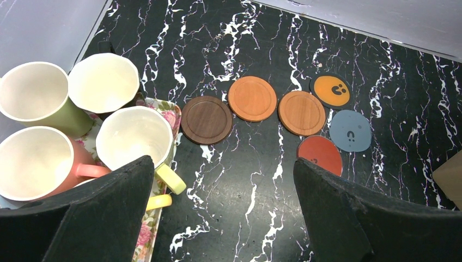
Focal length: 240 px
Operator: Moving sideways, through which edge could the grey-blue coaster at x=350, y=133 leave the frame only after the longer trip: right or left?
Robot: left
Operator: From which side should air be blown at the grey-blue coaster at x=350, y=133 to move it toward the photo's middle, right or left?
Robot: right
